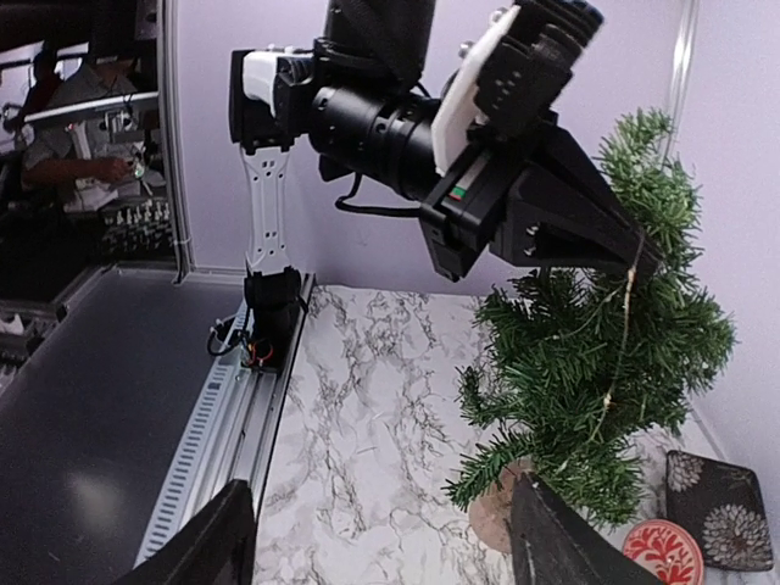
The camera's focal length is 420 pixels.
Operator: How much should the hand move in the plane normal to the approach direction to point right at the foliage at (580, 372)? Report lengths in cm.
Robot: Right 13.7 cm; down 7.8 cm
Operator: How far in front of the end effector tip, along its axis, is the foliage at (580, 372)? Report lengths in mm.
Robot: Around 148 mm
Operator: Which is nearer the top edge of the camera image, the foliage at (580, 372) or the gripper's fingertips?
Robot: The foliage at (580, 372)
